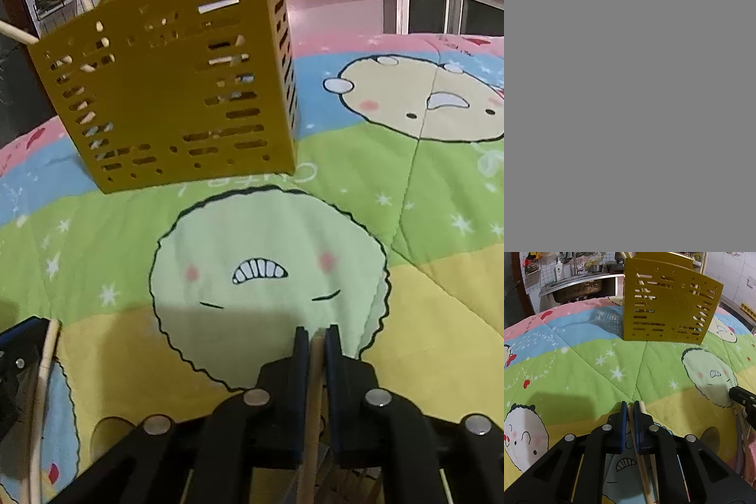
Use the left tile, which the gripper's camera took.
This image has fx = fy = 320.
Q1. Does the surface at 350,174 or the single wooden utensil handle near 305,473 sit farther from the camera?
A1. the surface at 350,174

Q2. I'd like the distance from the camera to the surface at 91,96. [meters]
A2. 0.164 meters

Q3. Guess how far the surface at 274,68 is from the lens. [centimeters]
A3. 14.3 centimeters

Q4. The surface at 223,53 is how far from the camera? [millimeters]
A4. 139 millimeters

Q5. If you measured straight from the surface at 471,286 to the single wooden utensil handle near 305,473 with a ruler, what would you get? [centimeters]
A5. 10.2 centimeters

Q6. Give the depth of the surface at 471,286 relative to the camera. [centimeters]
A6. 11.5 centimeters

